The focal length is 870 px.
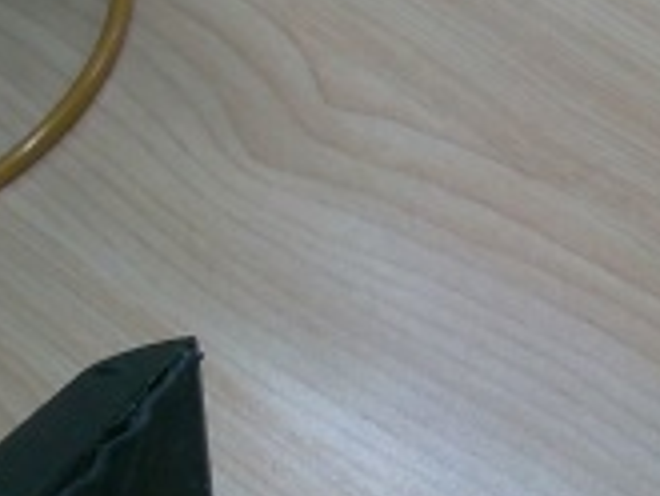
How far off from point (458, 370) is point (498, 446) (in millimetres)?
20

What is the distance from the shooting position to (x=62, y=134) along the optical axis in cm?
24.0

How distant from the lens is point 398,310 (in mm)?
203

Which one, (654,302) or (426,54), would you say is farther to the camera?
(426,54)

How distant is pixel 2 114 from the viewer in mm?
247

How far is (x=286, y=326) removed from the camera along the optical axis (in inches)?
8.08

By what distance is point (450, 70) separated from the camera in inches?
9.32

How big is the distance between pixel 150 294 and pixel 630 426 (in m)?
0.12

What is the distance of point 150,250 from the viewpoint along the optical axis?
0.22 meters

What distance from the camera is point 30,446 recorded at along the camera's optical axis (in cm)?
7.6

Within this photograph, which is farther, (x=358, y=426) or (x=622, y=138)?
(x=622, y=138)

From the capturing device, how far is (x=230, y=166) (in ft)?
0.76

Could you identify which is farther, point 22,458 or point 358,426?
point 358,426

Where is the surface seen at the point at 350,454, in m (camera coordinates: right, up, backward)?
(0.005, -0.045, -0.188)

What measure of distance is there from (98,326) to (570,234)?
0.11 metres

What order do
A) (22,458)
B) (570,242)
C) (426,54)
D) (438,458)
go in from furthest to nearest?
(426,54) → (570,242) → (438,458) → (22,458)

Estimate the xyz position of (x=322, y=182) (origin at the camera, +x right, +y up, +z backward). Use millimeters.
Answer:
(-1, 16, -224)

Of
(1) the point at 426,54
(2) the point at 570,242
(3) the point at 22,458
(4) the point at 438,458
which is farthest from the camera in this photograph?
(1) the point at 426,54

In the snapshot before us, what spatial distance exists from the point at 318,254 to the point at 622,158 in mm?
81

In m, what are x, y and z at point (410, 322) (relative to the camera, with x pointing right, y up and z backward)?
(0.019, -0.017, -0.201)

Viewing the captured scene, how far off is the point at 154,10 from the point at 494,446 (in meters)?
0.16

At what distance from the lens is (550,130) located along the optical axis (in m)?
0.22

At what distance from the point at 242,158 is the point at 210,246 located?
26mm
